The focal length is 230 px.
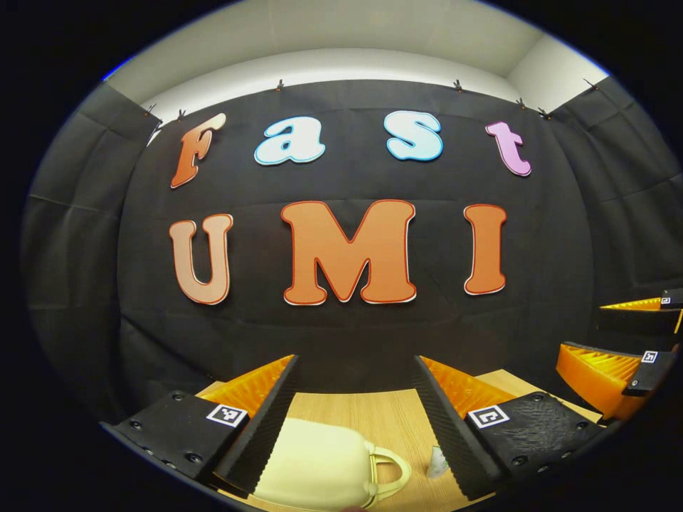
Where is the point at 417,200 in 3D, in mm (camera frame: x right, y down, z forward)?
(210, -177, 596)

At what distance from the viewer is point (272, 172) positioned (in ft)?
2.033

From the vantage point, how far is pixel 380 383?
0.606 metres

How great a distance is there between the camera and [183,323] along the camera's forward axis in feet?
2.021

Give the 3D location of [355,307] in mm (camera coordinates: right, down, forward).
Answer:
(36, 159, 601)

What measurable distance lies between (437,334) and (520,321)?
1.054ft

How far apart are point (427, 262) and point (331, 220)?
29.2cm

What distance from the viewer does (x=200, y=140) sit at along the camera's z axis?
64.3 cm

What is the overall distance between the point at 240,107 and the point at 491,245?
1069 millimetres

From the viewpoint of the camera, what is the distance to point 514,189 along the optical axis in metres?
0.584

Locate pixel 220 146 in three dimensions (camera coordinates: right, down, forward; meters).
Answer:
(-0.433, -0.435, 0.635)

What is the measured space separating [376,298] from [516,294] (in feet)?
1.530

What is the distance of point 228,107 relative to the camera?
2.133 ft

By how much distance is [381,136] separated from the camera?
2.006ft

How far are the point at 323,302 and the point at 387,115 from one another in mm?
706

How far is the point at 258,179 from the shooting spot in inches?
24.41

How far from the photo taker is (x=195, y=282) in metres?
0.616

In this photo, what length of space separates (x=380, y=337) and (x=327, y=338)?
0.151 metres
